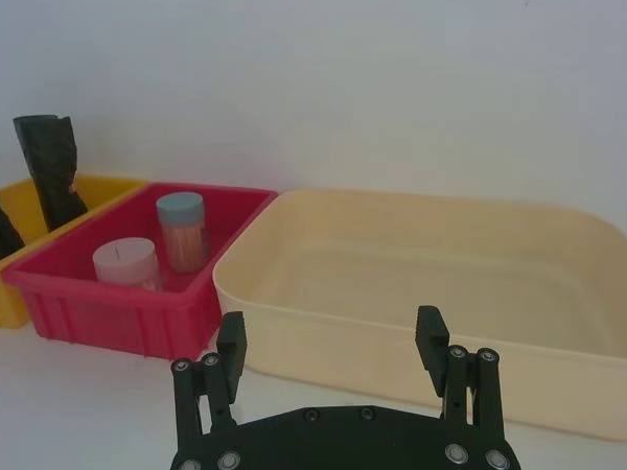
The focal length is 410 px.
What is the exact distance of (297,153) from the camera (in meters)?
0.507

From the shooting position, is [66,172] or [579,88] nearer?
[579,88]

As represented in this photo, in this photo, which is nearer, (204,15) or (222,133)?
(204,15)

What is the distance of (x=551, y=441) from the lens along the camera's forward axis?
0.288 metres

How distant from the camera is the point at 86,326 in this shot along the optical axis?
13.91 inches

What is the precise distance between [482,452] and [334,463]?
1.43 inches

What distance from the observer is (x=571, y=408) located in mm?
278

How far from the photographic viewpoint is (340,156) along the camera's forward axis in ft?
1.631

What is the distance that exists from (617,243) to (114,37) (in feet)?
1.959

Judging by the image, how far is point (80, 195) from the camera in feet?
1.856

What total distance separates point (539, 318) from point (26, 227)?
62.5 cm

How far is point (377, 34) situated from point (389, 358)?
0.328 meters

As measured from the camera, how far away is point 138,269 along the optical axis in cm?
33.4

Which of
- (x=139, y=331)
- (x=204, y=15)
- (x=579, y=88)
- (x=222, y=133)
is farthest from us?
(x=222, y=133)

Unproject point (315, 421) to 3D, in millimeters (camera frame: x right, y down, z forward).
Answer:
(0, 51, 112)

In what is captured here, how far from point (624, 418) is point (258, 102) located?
0.447 metres

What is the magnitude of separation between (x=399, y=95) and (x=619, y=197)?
267 millimetres

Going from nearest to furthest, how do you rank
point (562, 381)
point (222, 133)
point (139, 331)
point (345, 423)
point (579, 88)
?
point (345, 423) → point (562, 381) → point (139, 331) → point (579, 88) → point (222, 133)

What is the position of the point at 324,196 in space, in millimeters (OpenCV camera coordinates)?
(13, -46, 500)

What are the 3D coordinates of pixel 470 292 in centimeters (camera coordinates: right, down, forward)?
(16.8, 6.2, 43.8)

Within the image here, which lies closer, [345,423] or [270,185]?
[345,423]

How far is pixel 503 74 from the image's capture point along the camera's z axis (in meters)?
0.417

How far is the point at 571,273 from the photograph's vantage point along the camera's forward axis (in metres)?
0.451
